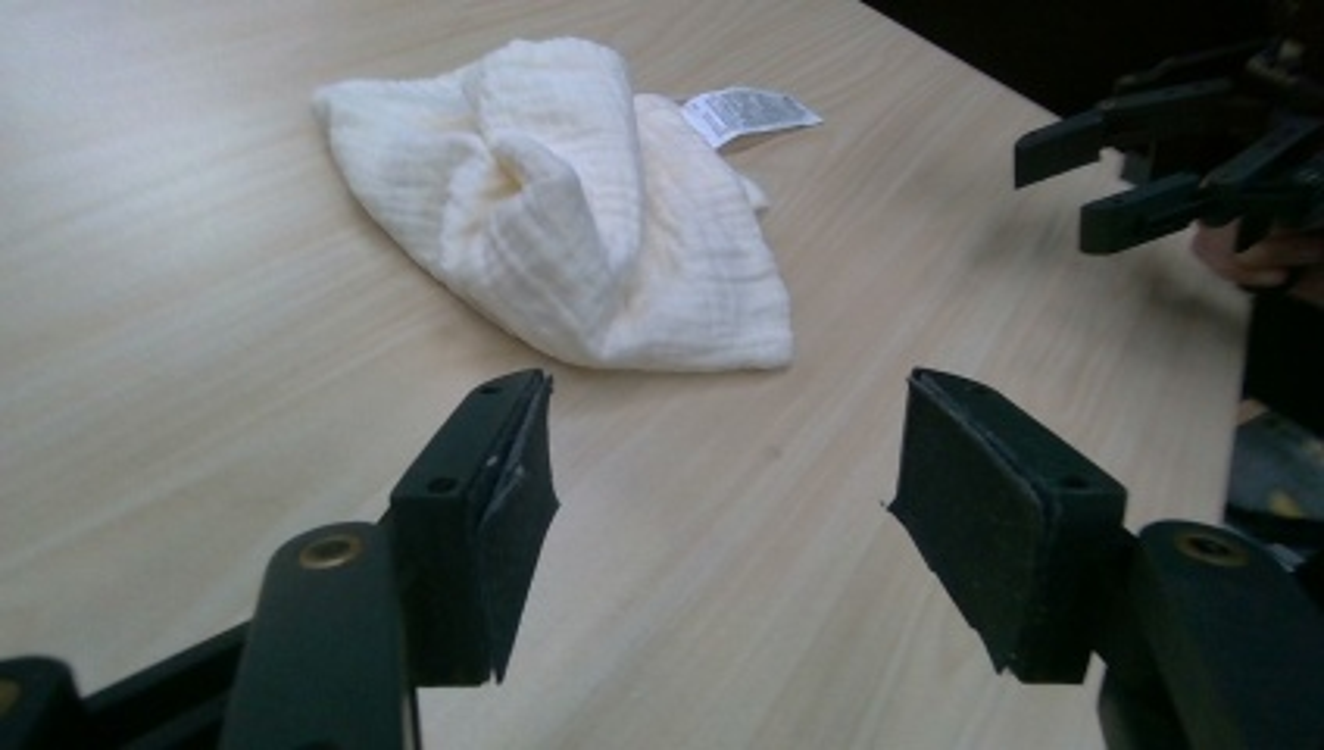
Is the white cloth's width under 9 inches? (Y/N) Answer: Y.
